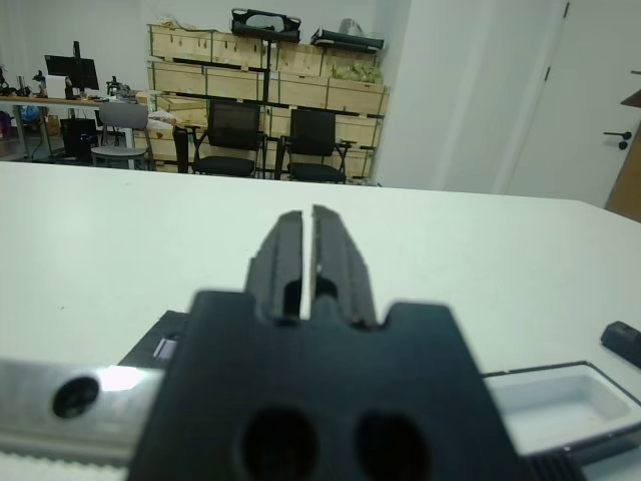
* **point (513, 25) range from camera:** 2.61 metres
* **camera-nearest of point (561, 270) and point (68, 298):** point (68, 298)
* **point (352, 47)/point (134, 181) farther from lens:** point (352, 47)
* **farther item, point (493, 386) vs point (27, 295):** point (27, 295)
